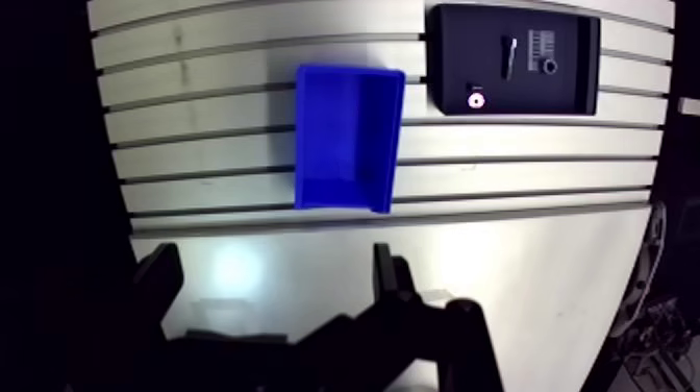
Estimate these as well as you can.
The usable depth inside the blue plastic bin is 7.2 cm.
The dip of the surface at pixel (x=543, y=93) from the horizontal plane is 3 degrees.
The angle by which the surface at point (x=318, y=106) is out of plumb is 88 degrees.
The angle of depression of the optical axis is 68 degrees.
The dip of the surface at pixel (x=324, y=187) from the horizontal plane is 69 degrees.
